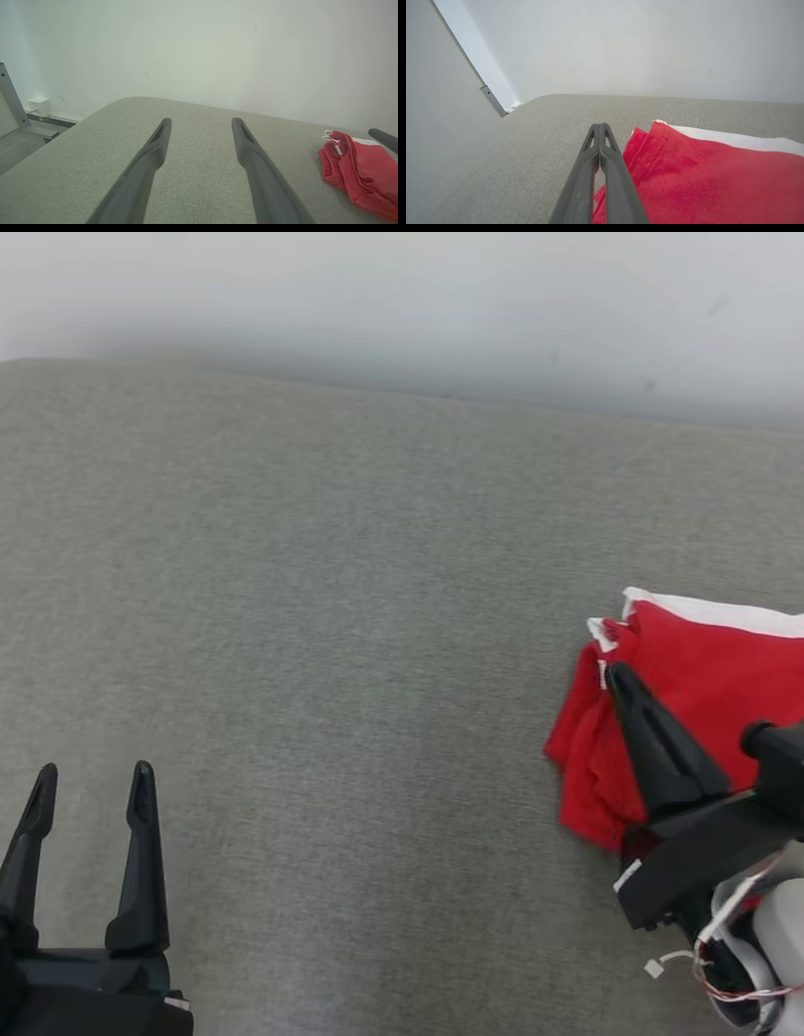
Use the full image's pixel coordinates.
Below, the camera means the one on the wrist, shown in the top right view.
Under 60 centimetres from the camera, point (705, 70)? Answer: Yes
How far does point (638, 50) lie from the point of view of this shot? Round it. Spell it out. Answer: Forty-seven centimetres
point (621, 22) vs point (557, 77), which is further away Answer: Point (557, 77)
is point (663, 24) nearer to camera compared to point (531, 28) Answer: Yes
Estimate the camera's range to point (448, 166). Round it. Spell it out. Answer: Thirty-seven centimetres
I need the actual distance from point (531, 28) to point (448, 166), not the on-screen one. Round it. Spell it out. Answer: Fifty-nine centimetres
